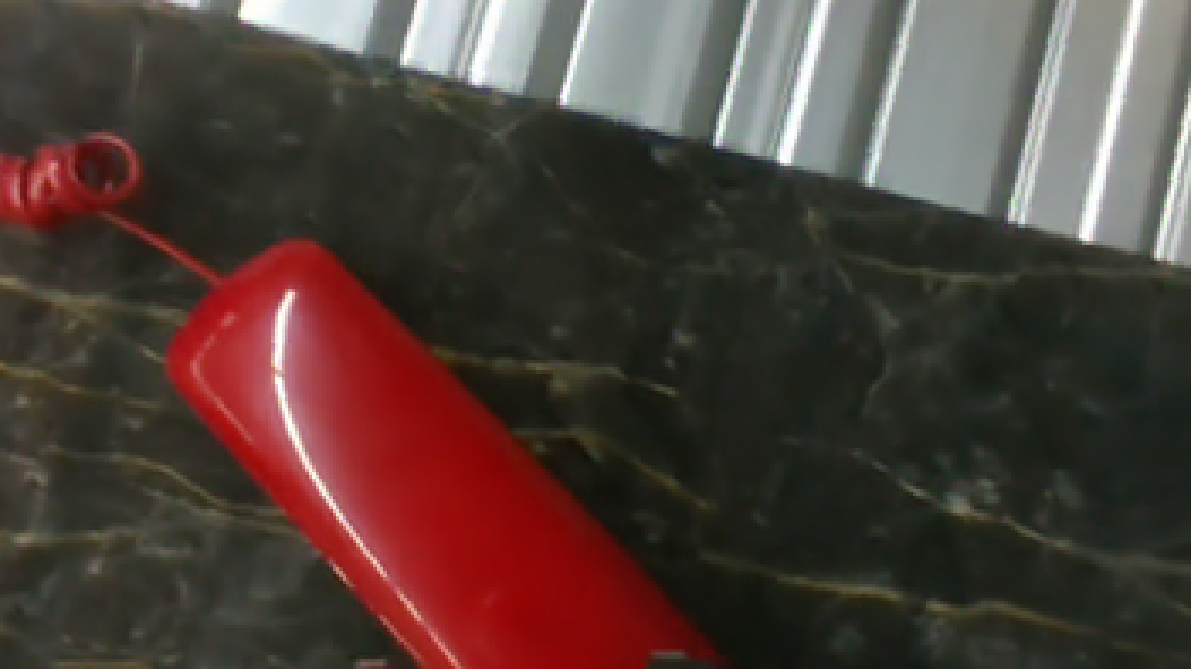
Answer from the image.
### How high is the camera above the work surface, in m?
approximately 0.359 meters

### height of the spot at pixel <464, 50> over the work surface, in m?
approximately 0.000 meters

